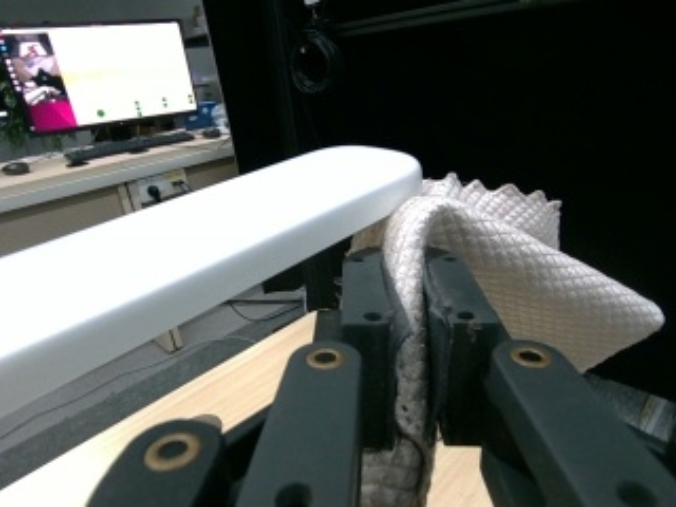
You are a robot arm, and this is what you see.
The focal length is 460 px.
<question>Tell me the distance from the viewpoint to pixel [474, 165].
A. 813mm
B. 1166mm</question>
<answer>B</answer>
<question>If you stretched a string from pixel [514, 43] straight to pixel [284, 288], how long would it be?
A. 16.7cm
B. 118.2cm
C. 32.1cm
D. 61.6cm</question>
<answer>B</answer>
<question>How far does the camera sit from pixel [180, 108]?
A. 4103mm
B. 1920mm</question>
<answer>B</answer>
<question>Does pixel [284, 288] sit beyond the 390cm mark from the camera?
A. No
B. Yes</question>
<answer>A</answer>
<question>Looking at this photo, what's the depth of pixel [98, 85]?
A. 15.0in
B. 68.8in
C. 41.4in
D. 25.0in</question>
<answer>B</answer>
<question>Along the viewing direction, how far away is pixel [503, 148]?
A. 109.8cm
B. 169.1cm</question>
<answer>A</answer>
